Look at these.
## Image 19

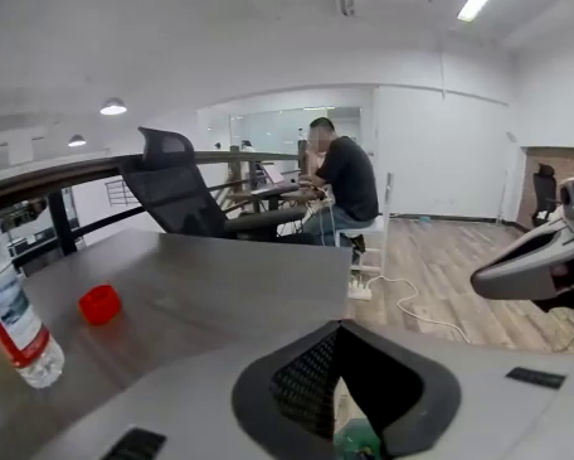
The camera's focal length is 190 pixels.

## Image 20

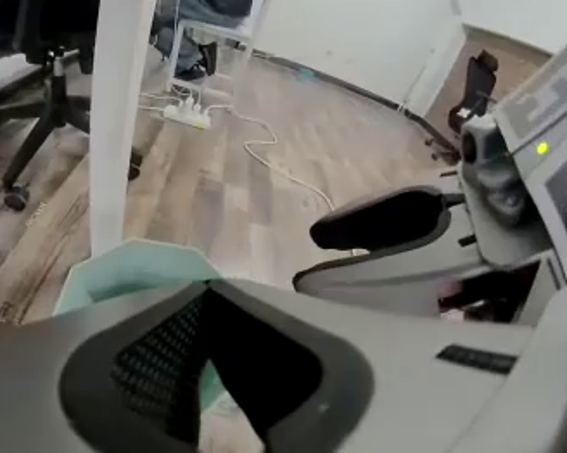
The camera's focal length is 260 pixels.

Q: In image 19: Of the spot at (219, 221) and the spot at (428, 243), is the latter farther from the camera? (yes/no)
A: Yes.
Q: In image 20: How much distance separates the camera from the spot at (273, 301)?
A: 0.10 metres.
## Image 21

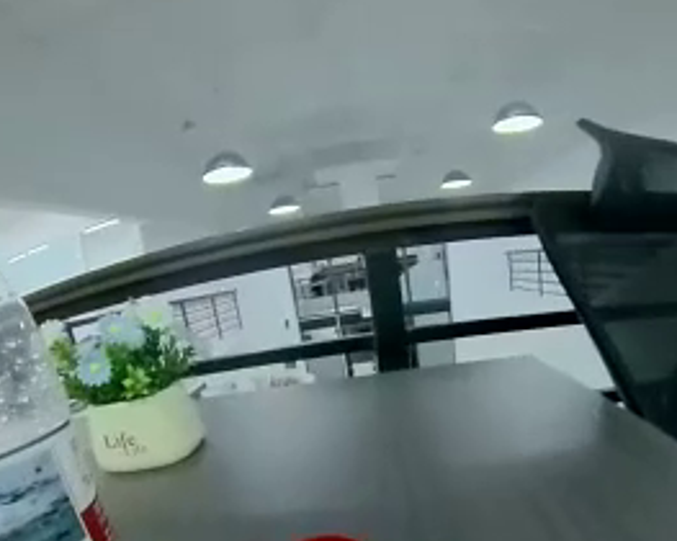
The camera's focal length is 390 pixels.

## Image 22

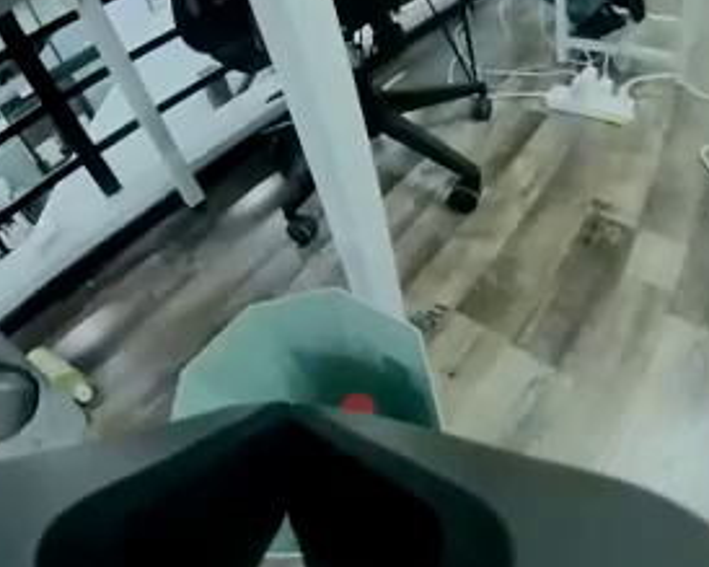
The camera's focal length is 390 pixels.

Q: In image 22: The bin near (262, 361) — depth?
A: 0.40 metres.
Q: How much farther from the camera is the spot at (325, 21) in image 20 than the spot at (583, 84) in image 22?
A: 1.51 metres.
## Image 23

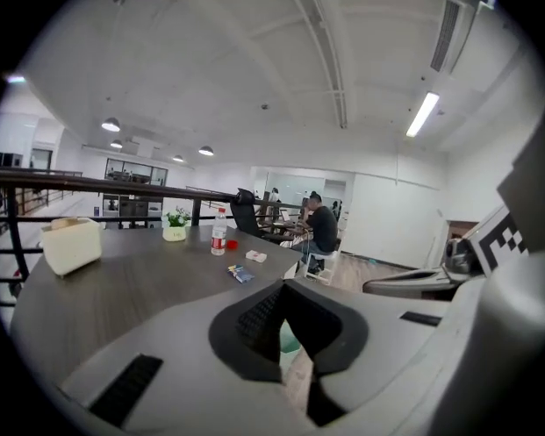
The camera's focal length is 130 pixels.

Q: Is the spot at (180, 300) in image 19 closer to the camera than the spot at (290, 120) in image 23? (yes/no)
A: Yes.
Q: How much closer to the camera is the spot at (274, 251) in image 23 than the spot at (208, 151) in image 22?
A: 0.24 metres.
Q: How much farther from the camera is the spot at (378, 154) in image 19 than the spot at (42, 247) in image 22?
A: 1.67 metres.
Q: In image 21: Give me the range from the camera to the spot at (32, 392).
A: 0.12 metres.
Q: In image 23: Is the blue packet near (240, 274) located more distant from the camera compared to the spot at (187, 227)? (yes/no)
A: No.
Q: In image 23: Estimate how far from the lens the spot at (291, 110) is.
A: 2.69 metres.
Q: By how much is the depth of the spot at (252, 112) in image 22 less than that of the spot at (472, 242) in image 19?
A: 0.51 metres.
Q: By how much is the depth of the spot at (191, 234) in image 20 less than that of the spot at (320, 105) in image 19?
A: 3.08 metres.
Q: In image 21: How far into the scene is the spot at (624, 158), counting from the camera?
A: 0.51 metres.
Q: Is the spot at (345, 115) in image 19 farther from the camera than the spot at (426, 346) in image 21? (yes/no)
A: Yes.
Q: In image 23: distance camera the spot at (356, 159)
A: 2.68 metres.
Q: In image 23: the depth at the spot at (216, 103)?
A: 2.51 metres.
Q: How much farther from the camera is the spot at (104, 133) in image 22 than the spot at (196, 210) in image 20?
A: 0.12 metres.
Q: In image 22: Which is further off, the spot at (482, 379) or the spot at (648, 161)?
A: The spot at (648, 161).
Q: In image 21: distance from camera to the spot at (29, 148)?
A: 3.55 metres.
